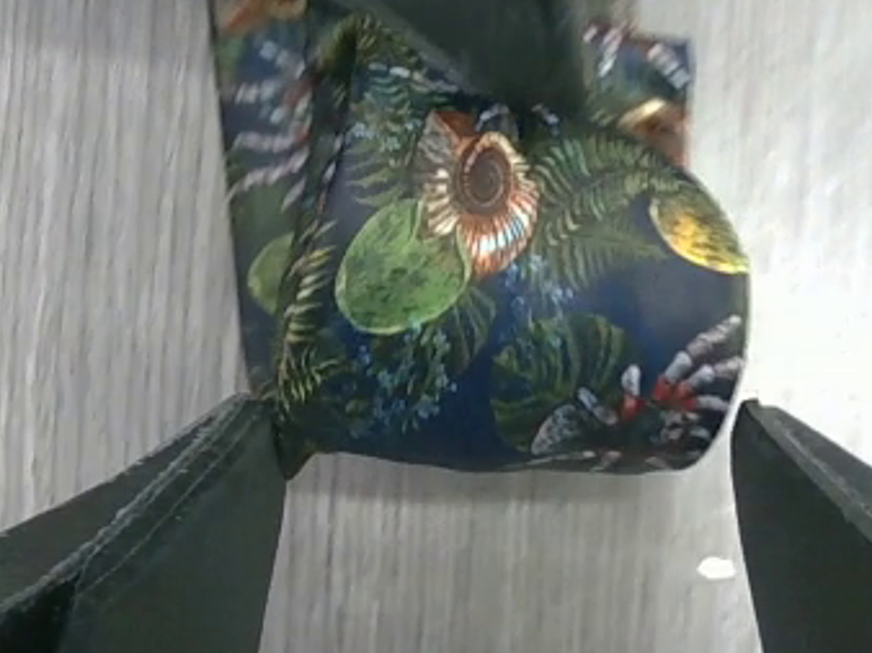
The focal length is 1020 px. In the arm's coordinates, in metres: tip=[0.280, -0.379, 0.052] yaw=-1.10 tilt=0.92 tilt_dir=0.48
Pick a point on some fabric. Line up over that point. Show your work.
Fabric: at (483, 285)
Spot straight below the gripper: (511, 426)
Gap right in the image ≈ -0.003 m
Gap up in the image ≈ 0.021 m
Image right, in the arm's axes = (cos(yaw), sin(yaw)) = (cos(-1.10), sin(-1.10)) = (0.454, -0.891)
Image up, in the arm's axes = (-sin(yaw), cos(yaw)) = (0.891, 0.454)
Move = gap right × image right + gap up × image up = -0.003 × (0.454, -0.891) + 0.021 × (0.891, 0.454) = (0.017, 0.012) m
Target = tip + move = (0.280, -0.379) + (0.017, 0.012) = (0.297, -0.367) m
Length of the move = √(0.017² + 0.012²) = 0.021 m
Lined up before the move (within 0.02 m)? 0.021 ≥ 0.02, so no
